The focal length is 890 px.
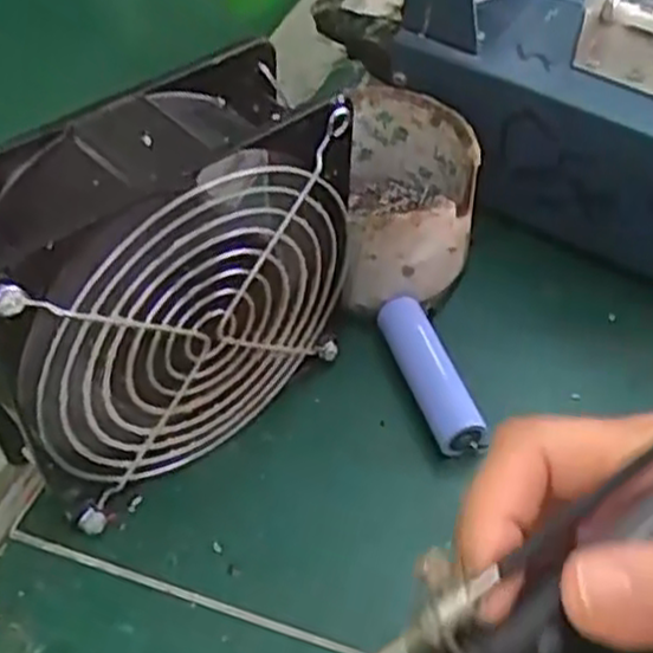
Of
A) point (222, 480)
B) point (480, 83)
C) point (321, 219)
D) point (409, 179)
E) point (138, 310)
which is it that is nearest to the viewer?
point (138, 310)

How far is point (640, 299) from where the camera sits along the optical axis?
14.40 inches

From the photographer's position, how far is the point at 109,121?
0.241 m

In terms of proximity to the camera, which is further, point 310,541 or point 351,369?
point 351,369

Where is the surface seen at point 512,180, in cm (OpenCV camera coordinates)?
(8.0, -6.2, 38.0)

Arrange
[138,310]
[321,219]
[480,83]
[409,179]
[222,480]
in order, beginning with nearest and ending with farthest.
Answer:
1. [138,310]
2. [321,219]
3. [222,480]
4. [480,83]
5. [409,179]

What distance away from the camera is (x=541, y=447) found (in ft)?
0.691

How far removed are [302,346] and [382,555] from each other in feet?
0.256

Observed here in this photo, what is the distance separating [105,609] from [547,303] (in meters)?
0.210

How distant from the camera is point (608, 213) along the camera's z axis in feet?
1.190

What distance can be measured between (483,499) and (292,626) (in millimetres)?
97

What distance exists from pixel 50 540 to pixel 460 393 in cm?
14.8

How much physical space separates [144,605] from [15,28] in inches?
36.86

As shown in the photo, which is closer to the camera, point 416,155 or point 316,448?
point 316,448

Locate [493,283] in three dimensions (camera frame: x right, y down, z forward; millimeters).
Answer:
(71, -18, 374)

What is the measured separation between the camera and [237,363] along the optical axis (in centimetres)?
29.2

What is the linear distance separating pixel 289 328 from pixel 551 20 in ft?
0.597

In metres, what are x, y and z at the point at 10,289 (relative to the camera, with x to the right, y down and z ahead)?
(-0.072, -0.008, 0.212)

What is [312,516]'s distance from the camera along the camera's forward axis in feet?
0.988

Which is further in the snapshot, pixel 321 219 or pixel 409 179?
pixel 409 179

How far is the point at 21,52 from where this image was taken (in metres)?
1.078

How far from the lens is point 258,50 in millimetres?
272

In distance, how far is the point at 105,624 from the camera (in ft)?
0.900
